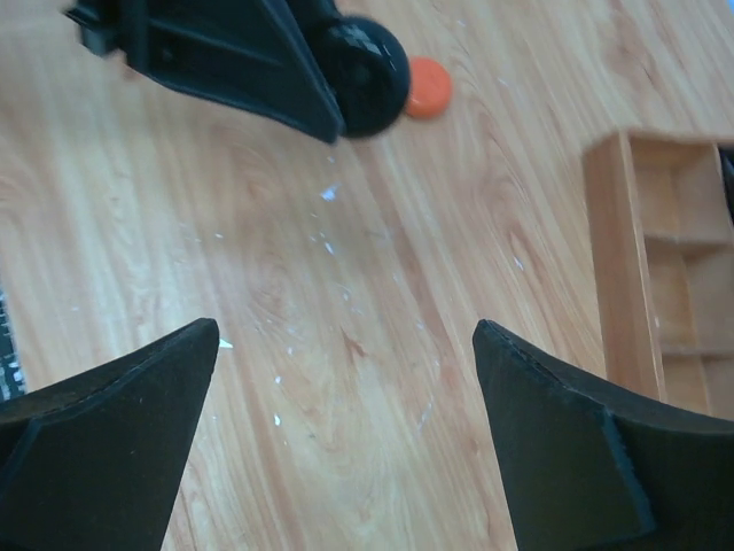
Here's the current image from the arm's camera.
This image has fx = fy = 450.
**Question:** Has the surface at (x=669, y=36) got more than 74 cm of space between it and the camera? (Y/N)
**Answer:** N

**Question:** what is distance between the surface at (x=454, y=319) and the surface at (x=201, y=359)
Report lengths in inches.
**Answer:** 9.1 in

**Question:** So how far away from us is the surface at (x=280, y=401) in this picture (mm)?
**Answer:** 300 mm

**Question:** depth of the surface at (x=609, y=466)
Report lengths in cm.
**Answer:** 7.0 cm

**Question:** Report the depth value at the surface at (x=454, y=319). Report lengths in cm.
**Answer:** 33.6 cm

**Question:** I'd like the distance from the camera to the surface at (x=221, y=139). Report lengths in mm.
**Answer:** 332 mm

